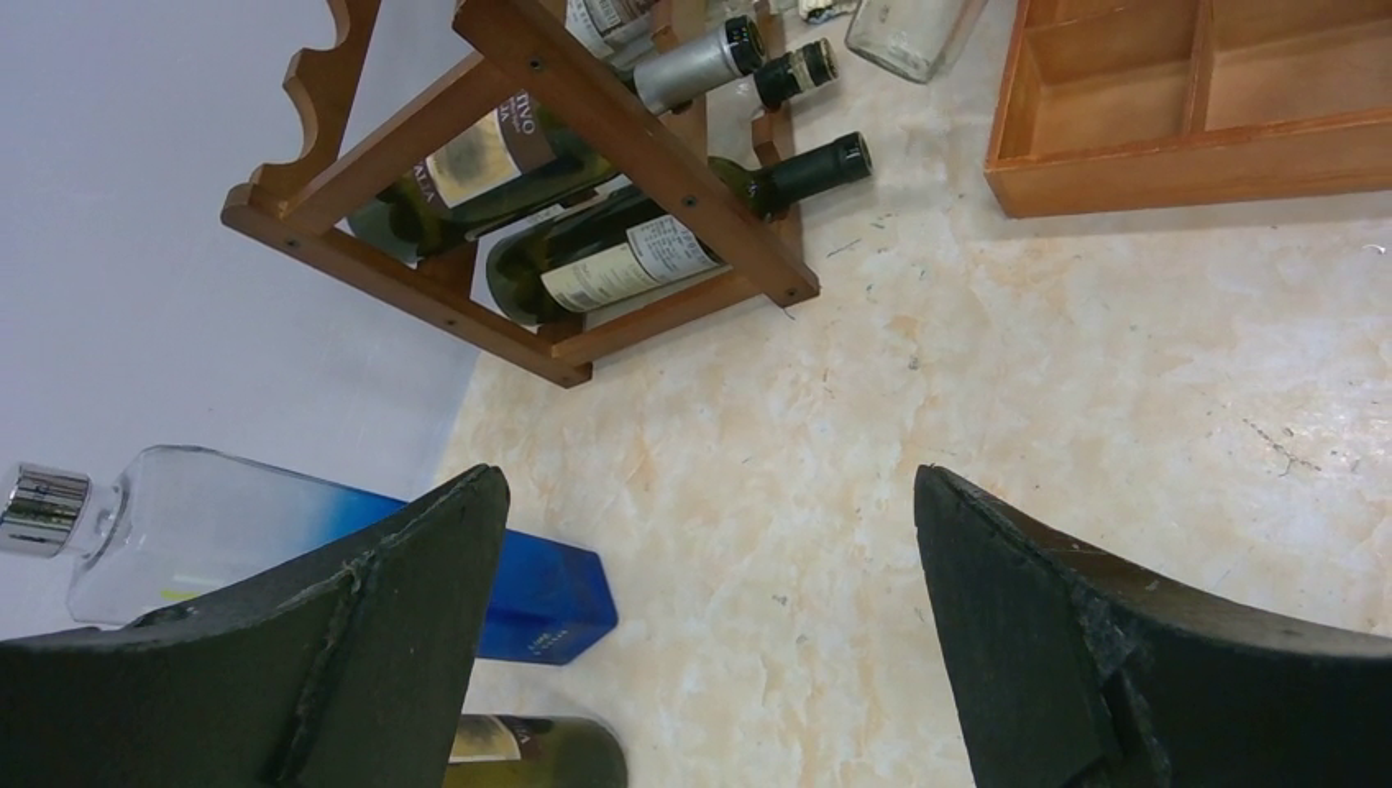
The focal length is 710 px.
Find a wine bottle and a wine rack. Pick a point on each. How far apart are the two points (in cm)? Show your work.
Wine bottle: at (611, 250), depth ≈ 49.2 cm
Wine rack: at (288, 206), depth ≈ 38.1 cm
Difference across the image ≈ 16.1 cm
Depth difference = 49.2 − 38.1 = 11.1 cm
Total distance = √(difference across the image² + depth difference²) = √(16.1² + 11.1²) = 19.6 cm
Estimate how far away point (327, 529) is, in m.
0.339
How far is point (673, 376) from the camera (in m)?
0.517
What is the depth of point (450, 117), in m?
0.327
